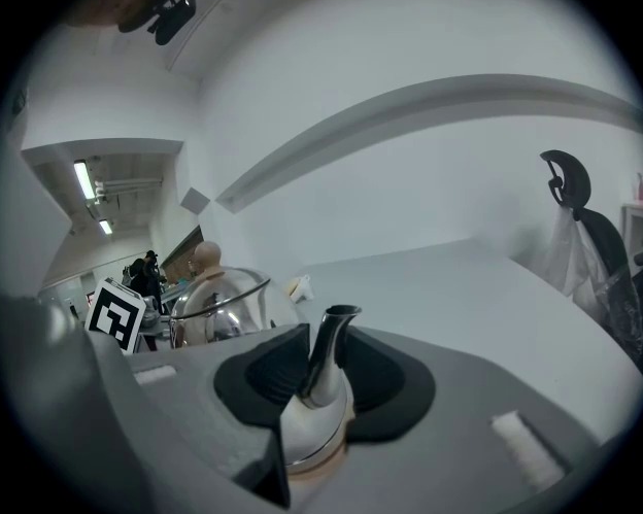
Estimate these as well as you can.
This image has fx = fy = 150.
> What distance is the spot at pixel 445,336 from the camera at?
About 8.6 inches.
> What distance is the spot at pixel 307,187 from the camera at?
About 34.3 inches.
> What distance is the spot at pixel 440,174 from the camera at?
About 21.5 inches.
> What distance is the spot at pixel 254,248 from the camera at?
About 49.6 inches.
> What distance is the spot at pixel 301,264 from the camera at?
About 42.4 inches.
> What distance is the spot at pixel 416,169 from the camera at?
About 23.2 inches.
